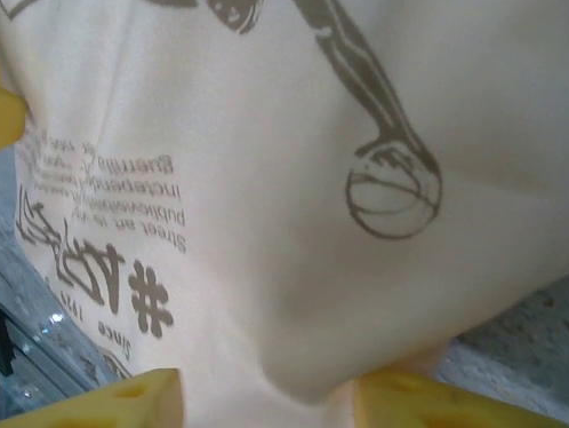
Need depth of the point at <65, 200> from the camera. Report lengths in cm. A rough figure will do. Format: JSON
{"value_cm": 15}
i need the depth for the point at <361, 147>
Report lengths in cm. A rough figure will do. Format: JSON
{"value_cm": 8}
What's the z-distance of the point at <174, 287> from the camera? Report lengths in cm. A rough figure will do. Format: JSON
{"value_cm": 12}
